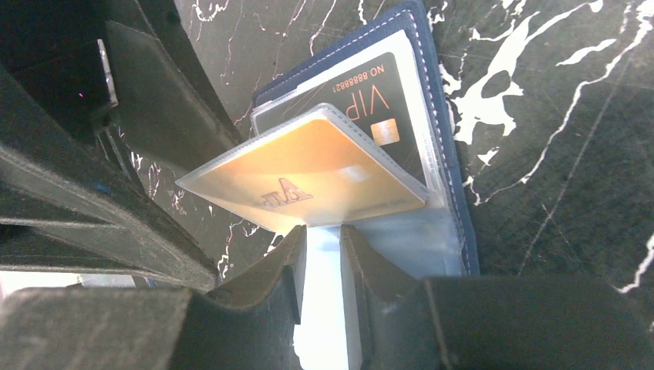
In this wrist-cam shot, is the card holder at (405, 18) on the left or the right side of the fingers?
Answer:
Right
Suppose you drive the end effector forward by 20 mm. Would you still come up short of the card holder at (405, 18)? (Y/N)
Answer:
Y
